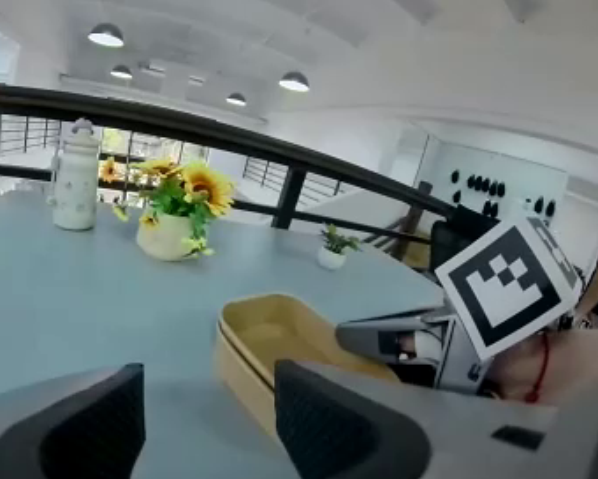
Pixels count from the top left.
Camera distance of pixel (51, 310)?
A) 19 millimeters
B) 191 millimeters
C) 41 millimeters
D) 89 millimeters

B

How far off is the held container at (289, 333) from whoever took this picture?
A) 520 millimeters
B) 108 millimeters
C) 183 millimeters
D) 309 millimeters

D

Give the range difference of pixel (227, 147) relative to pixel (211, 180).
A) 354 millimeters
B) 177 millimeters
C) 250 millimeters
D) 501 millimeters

A

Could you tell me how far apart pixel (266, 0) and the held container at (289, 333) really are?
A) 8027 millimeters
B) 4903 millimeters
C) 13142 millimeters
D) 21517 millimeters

B

